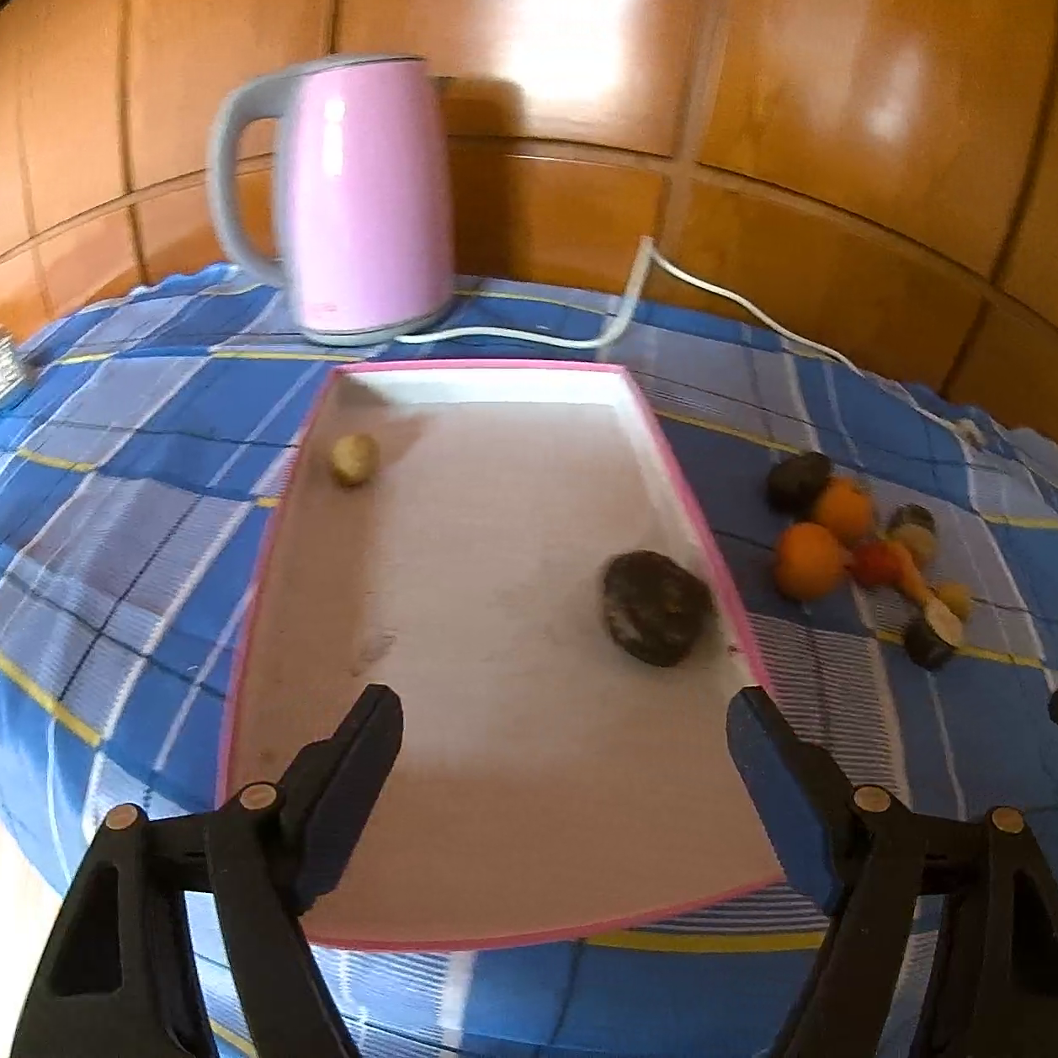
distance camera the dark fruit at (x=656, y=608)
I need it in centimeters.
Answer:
The dark fruit at (x=656, y=608) sits about 19.3 centimeters away.
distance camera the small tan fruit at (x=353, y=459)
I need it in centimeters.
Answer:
The small tan fruit at (x=353, y=459) sits about 24.2 centimeters away.
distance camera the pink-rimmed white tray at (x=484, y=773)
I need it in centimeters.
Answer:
The pink-rimmed white tray at (x=484, y=773) sits about 16.8 centimeters away.
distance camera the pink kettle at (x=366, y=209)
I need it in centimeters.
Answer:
The pink kettle at (x=366, y=209) sits about 29.3 centimeters away.
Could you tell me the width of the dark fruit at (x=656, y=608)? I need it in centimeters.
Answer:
That'd be about 4.6 centimeters.
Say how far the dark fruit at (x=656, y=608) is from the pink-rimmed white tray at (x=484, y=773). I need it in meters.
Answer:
approx 0.088 meters
